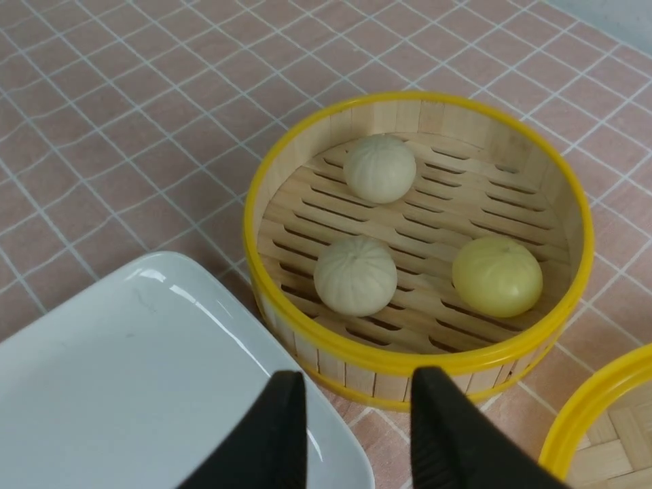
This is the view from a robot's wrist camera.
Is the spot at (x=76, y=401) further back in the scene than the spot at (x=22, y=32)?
nope
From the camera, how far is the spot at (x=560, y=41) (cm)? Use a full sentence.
Seen from the camera, the spot at (x=560, y=41) lies at a depth of 61.1 centimetres.
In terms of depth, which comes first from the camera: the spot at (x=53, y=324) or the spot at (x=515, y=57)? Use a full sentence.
Of the two, the spot at (x=53, y=324) and the spot at (x=515, y=57), the one nearest the camera is the spot at (x=53, y=324).
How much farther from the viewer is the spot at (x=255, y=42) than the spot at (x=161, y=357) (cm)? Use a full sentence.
With the spot at (x=161, y=357) set to zero depth, the spot at (x=255, y=42) sits at 21.5 centimetres.
